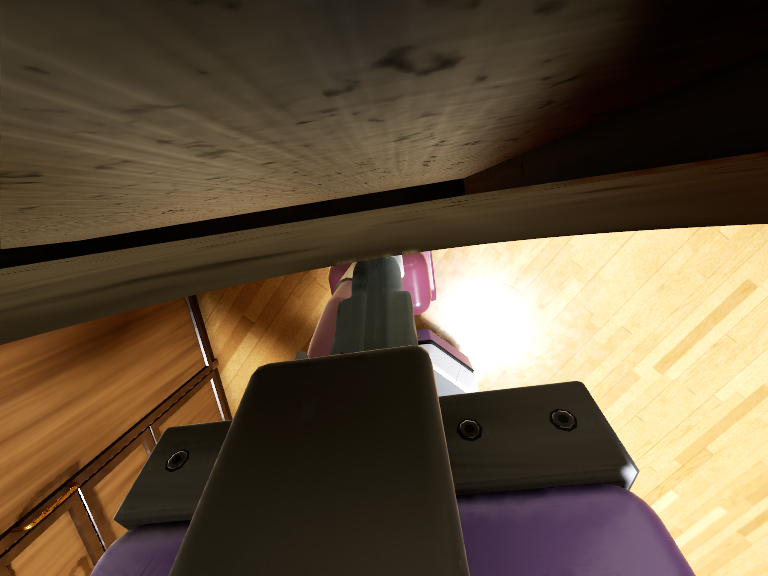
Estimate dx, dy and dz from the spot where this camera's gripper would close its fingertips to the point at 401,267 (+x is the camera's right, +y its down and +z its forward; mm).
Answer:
(10, -8, -1)

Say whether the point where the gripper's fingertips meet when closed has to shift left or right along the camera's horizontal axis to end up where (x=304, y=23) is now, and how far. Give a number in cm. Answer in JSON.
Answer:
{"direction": "left", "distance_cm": 2.2}

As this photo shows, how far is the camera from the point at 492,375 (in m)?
1.376

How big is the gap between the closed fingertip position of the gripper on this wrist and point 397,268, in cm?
2.0

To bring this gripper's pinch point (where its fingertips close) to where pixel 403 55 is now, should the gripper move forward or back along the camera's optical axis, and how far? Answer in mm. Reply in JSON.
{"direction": "back", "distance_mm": 26}

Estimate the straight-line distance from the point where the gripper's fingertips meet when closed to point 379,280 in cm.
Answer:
2.4

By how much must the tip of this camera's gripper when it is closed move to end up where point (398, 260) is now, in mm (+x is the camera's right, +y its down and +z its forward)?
(9, -11, -1)

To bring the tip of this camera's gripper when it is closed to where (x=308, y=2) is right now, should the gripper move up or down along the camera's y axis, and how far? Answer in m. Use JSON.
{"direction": "up", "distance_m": 0.076}

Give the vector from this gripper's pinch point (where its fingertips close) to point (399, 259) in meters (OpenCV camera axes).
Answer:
(0.009, -0.011, -0.001)

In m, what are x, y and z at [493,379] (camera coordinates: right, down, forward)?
(0.457, 0.382, 1.380)

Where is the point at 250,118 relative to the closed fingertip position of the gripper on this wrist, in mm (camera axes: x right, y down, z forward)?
(-70, -90, 21)

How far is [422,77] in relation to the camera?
159mm

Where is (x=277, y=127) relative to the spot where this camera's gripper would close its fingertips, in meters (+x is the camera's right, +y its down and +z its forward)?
(-0.064, -0.097, 0.045)

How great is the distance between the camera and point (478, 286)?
1287 mm

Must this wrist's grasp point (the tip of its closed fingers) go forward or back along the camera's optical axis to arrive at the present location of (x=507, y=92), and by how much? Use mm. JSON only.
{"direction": "forward", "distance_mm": 48}

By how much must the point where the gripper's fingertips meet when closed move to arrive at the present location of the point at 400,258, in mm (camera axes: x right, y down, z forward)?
(10, -12, 0)

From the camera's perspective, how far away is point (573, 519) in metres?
0.050
